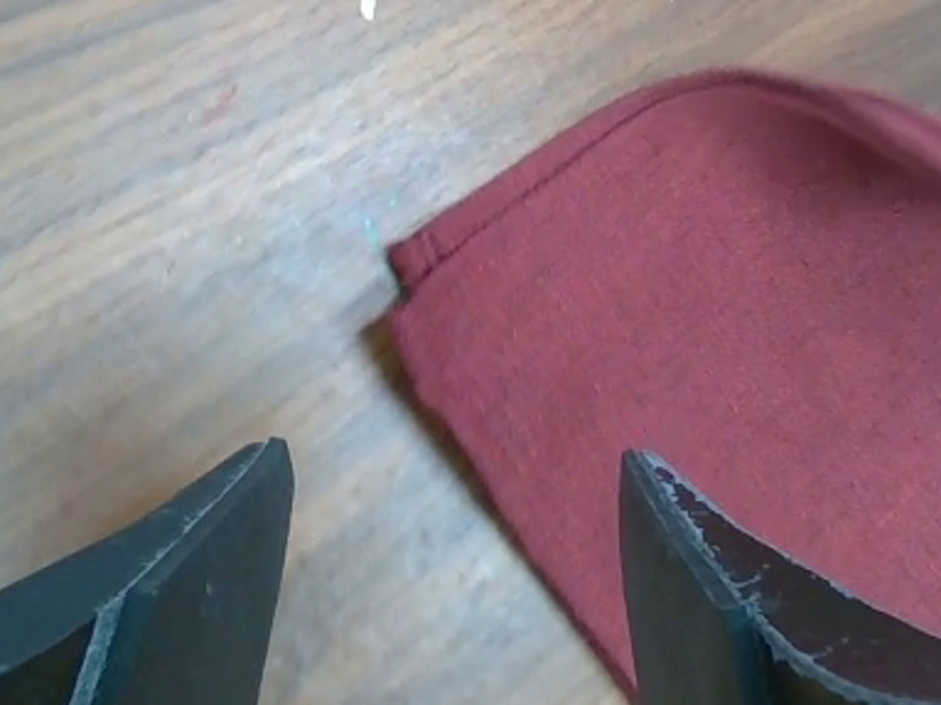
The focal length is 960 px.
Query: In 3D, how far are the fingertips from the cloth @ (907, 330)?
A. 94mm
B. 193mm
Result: B.
